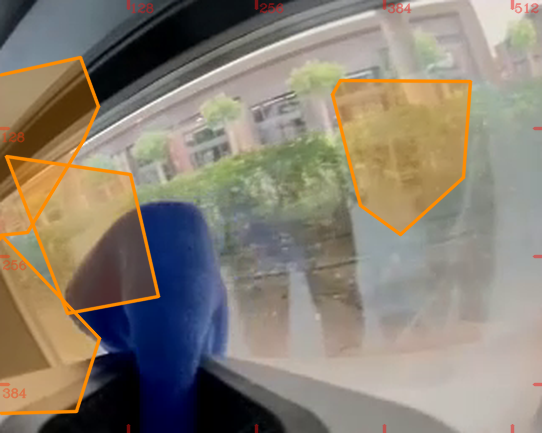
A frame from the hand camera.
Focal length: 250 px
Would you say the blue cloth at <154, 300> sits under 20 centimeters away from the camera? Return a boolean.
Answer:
true
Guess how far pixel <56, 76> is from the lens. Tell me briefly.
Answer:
From the lens, pixel <56, 76> is about 9.5 centimeters away.
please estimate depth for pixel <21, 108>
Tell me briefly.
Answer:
The z-distance from the camera to pixel <21, 108> is 10.3 centimeters.
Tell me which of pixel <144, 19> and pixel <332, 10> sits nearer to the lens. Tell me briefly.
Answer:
Between pixel <144, 19> and pixel <332, 10>, the one that comes first in depth is pixel <144, 19>.
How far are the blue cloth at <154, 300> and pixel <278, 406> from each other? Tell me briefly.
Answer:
The segment joining the blue cloth at <154, 300> and pixel <278, 406> has a length of 5.5 centimeters.
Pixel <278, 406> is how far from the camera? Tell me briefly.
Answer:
The z-distance from the camera to pixel <278, 406> is 6.3 centimeters.
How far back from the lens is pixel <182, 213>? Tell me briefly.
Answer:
Pixel <182, 213> is at a depth of 10.3 centimeters.
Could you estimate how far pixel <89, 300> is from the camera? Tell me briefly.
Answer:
Measured from the camera, pixel <89, 300> is 8.5 centimeters away.
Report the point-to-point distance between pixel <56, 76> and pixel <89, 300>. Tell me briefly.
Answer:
Taking depth into account, pixel <56, 76> and pixel <89, 300> are 12.4 centimeters apart.
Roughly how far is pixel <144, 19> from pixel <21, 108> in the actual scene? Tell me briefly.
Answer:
From pixel <144, 19> to pixel <21, 108> it is 10.6 centimeters.
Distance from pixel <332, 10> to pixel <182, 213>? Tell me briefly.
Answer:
Going straight from pixel <182, 213> to pixel <332, 10> covers 14.8 centimeters.
